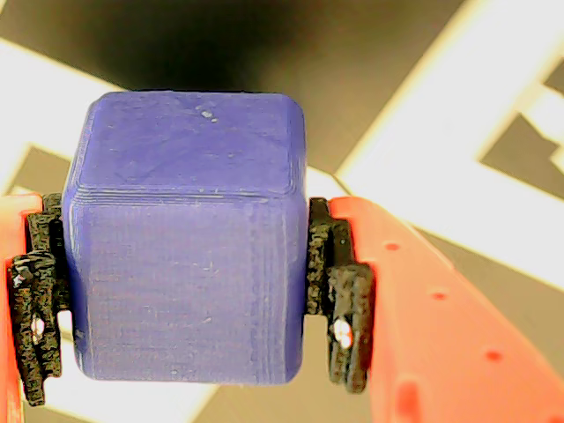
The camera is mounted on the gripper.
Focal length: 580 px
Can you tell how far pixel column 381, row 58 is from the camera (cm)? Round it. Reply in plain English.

Close to 7 centimeters.

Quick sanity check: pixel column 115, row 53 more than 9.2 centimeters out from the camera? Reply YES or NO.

NO

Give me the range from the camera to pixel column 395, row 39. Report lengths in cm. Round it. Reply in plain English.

It's roughly 7 centimeters from the lens.

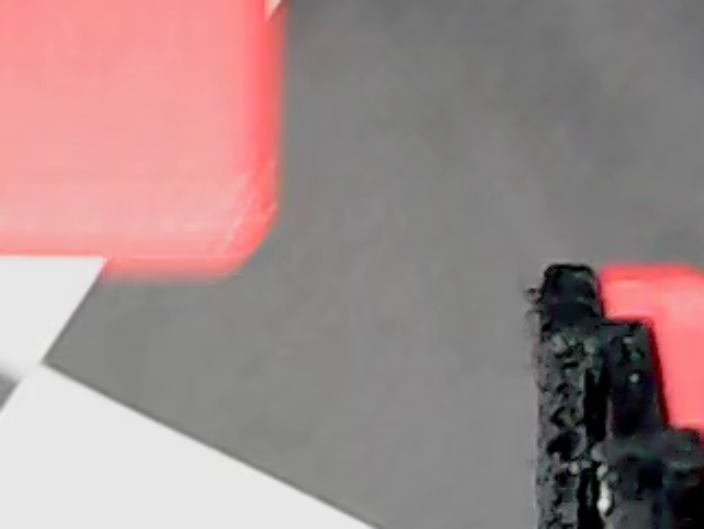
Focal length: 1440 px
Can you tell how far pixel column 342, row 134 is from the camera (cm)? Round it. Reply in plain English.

Close to 11 centimeters.

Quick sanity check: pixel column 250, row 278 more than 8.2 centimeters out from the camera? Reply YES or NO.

YES

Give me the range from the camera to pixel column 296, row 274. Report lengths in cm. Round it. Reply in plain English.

It's roughly 11 centimeters from the lens.

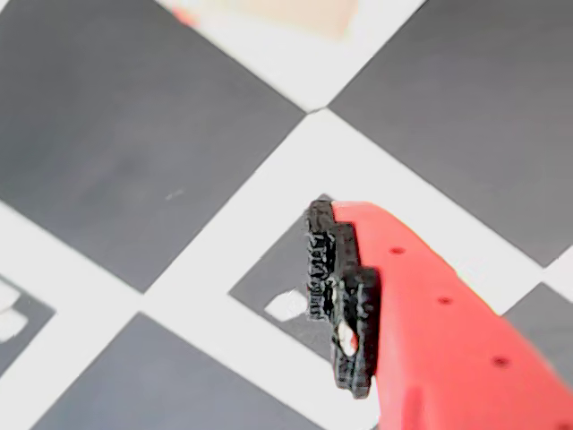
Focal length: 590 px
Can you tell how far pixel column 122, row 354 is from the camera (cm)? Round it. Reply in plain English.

Close to 16 centimeters.

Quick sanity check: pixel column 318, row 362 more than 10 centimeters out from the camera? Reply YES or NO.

YES

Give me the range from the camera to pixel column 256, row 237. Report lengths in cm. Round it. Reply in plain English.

It's roughly 15 centimeters from the lens.

